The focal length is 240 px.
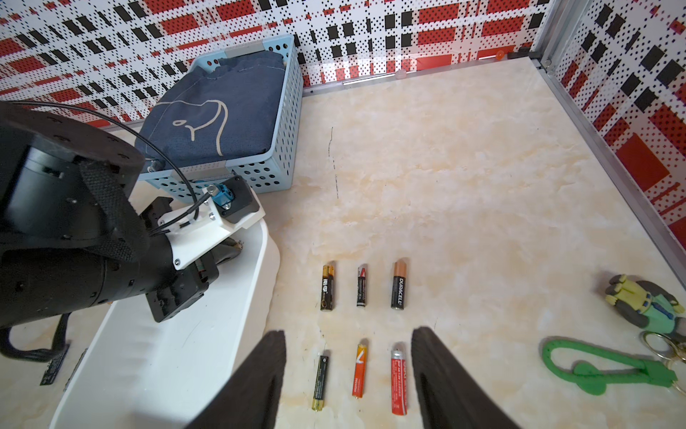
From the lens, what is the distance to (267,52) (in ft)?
1.554

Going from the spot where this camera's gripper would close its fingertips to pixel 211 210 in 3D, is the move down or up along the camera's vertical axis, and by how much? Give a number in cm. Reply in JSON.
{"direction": "up", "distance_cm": 5.2}

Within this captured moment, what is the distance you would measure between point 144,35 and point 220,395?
0.657 m

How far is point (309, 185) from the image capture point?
38.1 centimetres

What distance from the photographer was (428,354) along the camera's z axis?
0.079 metres

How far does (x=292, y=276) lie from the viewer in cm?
31.2

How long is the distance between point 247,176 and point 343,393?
0.280m

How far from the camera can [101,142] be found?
0.153m

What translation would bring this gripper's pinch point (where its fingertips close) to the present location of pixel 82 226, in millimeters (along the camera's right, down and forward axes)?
(-165, -42, 55)

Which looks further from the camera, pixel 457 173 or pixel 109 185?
pixel 457 173

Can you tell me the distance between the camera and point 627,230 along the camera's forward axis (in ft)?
0.880

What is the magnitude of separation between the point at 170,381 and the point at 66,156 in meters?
0.256

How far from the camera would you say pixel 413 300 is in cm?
27.2

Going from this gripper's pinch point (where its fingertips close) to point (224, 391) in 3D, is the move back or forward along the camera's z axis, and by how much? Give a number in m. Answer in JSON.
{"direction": "back", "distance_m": 0.032}

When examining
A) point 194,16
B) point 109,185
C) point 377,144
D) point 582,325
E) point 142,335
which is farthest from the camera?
point 194,16

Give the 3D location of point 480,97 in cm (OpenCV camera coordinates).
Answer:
(23.1, -18.2, 41.2)

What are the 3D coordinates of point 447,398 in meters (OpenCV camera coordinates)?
(0.028, 0.048, 0.066)

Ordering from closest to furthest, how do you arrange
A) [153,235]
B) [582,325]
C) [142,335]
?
[153,235]
[582,325]
[142,335]

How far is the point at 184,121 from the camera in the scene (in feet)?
1.149

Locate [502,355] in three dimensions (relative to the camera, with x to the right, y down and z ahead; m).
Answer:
(0.153, 0.131, 0.234)

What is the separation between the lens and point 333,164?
39.4 centimetres

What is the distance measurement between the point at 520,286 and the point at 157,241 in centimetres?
36.2

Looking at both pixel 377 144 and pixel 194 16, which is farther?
pixel 194 16

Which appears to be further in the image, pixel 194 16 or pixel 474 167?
pixel 194 16

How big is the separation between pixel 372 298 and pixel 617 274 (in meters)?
0.255

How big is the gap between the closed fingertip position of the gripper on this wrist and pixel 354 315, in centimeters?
19.1
